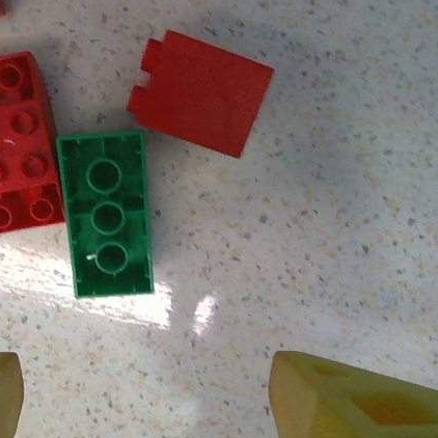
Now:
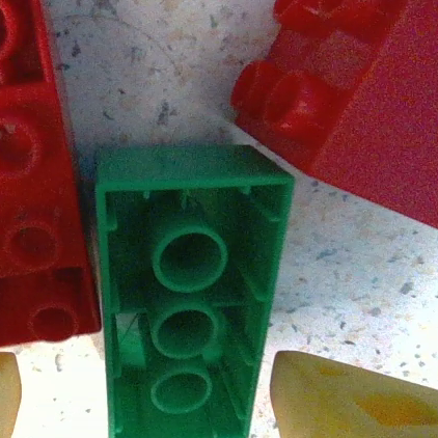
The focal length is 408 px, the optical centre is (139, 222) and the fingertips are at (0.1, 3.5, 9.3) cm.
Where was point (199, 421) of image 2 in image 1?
[125, 280]
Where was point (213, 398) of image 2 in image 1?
[130, 265]
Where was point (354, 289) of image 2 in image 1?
[228, 218]
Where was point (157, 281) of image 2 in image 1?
[90, 189]
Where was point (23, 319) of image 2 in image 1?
[28, 209]
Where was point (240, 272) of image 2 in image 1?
[137, 190]
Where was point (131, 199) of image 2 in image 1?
[74, 148]
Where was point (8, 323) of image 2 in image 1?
[22, 213]
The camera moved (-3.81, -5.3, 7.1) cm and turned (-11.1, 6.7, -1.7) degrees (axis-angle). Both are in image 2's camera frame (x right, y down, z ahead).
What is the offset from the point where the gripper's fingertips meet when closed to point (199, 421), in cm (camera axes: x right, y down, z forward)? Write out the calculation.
In image 1: (125, 280)
Lens distortion: small
Without the rotation = (125, 280) rotated by (11.1, -6.7, 1.7) degrees = (76, 200)
Disparity in y = 200 - 421 = -221 px
Pixels from centre = 200 - 222 = -22 px
Depth = (focal length × move down - pixels from centre × move ahead) / disparity = (408 × (-5.3) - (-22) × 7.1) / (-221) = (-2162.4 - (-156.2)) / (-221) = -2006.2 / (-221) = 9.1 cm
Right of the camera = (x - centre x) × depth / focal length = (199 - 139) × 9.1 / 408 = 1.3 cm
Down from the camera = (y - centre y) × depth / focal length = (421 - 222) × 9.1 / 408 = 4.4 cm
Offset = (right, down, depth) - fingertips = (1.3, 4.4, 9.1) - (0.1, 3.5, 9.3) = (1.2, 0.9, -0.2) cm
Is that point where the fingertips would close? yes
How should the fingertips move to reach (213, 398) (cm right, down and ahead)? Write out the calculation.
In image 1: (130, 265)
Lens distortion: small
Without the rotation = (130, 265) rotated by (11.1, -6.7, 1.7) degrees = (82, 185)
Disparity in y = 185 - 398 = -213 px
Pixels from centre = 185 - 222 = -37 px
Depth = (focal length × move down - pixels from centre × move ahead) / disparity = (408 × (-5.3) - (-37) × 7.1) / (-213) = (-2162.4 - (-262.7)) / (-213) = -1899.7 / (-213) = 8.9 cm
Right of the camera = (x - centre x) × depth / focal length = (213 - 139) × 8.9 / 408 = 1.6 cm
Down from the camera = (y - centre y) × depth / focal length = (398 - 222) × 8.9 / 408 = 3.8 cm
Offset = (right, down, depth) - fingertips = (1.6, 3.8, 8.9) - (0.1, 3.5, 9.3) = (1.5, 0.3, -0.4) cm
Is that point where the fingertips would close? yes
